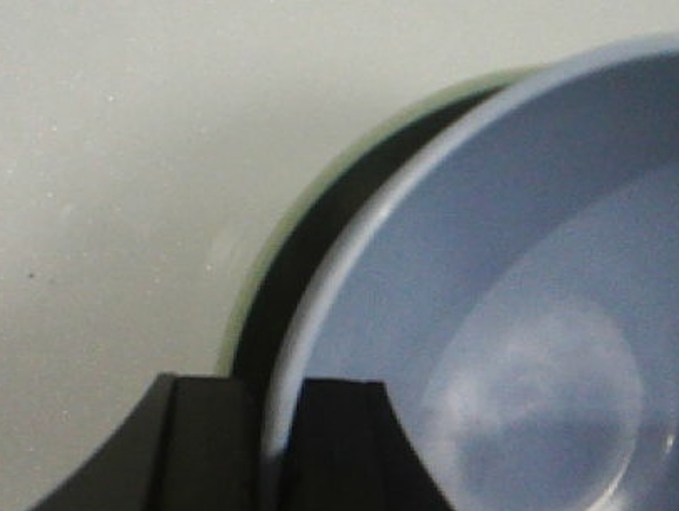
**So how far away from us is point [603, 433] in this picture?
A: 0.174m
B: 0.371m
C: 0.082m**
A

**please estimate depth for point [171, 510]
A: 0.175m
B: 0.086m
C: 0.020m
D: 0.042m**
B

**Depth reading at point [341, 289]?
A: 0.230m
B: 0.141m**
B

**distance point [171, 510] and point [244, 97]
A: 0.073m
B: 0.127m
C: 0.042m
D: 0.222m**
B

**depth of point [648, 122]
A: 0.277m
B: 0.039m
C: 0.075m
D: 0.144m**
D

